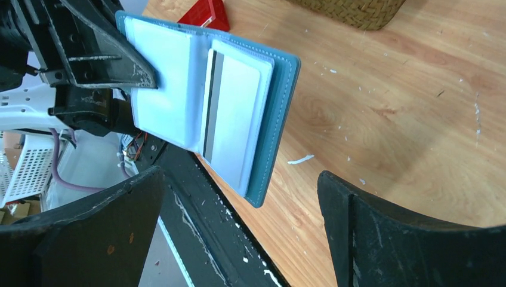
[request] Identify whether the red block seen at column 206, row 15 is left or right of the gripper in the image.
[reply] left
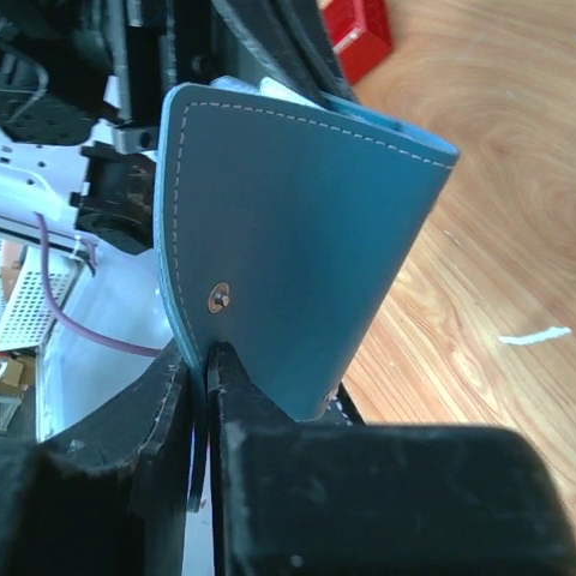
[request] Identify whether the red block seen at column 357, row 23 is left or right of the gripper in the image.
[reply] right
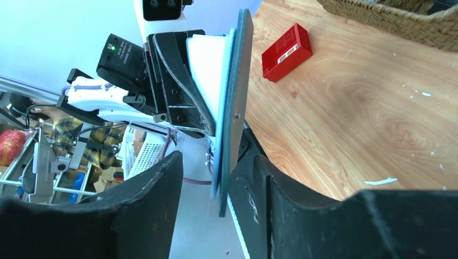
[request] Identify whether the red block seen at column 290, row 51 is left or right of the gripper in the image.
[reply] right
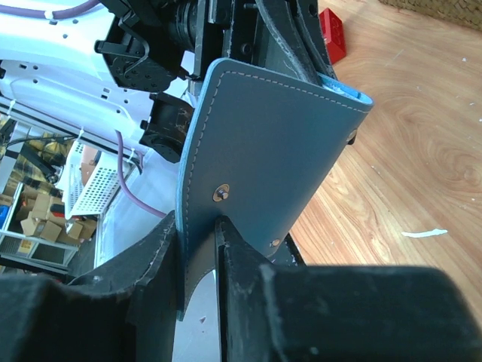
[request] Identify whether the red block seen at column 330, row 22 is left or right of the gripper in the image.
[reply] right
